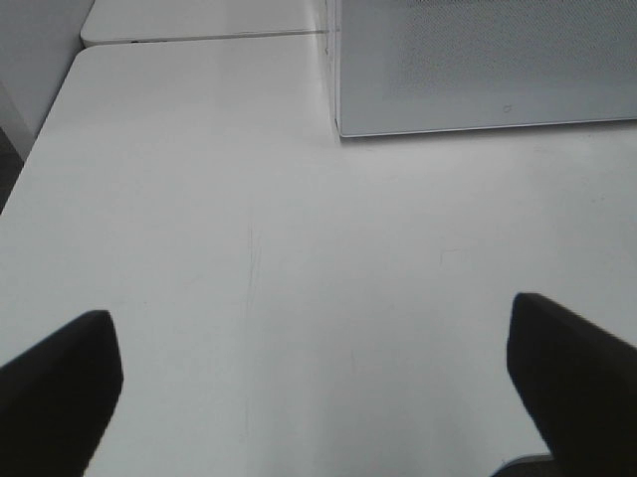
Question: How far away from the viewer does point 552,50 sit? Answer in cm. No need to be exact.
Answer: about 46 cm

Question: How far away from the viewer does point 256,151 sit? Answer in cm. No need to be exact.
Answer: about 54 cm

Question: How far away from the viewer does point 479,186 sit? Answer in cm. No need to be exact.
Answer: about 49 cm

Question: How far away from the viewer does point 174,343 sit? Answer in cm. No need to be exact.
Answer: about 40 cm

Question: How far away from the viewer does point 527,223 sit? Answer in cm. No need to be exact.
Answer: about 46 cm

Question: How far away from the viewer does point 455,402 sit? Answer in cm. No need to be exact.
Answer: about 35 cm

